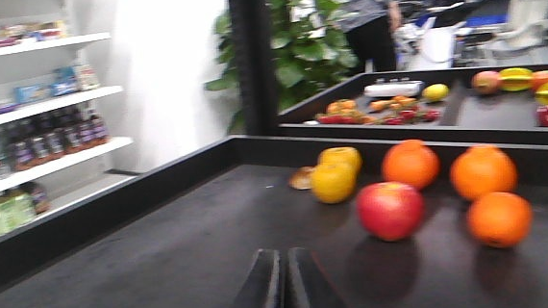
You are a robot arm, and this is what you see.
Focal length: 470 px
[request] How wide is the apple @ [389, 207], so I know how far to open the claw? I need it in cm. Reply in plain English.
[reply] Measured across, the apple @ [389, 207] comes to 9.7 cm.
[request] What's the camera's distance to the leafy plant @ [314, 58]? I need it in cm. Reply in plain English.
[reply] The leafy plant @ [314, 58] is at a depth of 242.2 cm.
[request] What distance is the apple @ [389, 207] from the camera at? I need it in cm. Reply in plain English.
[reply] Looking through the camera, the apple @ [389, 207] is about 69.4 cm away.
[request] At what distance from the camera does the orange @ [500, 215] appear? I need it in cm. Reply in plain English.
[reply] The distance between the lens and the orange @ [500, 215] is 64.6 cm.
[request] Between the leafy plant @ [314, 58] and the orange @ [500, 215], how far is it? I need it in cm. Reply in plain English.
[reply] The vector from the orange @ [500, 215] to the leafy plant @ [314, 58] has a length of 188.4 cm.
